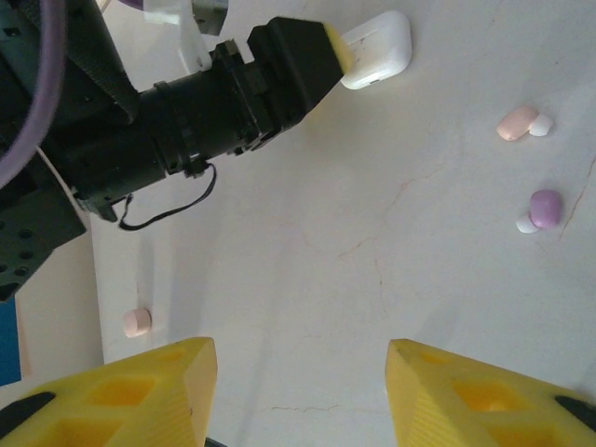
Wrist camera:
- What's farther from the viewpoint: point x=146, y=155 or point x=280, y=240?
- The more distant is point x=280, y=240.
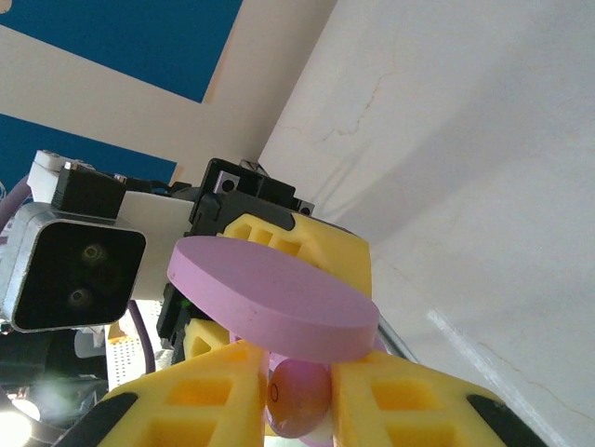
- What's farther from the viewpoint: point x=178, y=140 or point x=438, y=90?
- The more distant is point x=178, y=140.
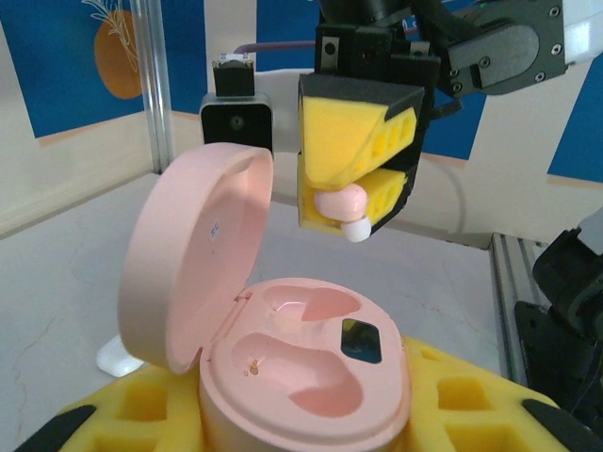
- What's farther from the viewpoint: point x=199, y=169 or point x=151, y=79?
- The more distant is point x=151, y=79.
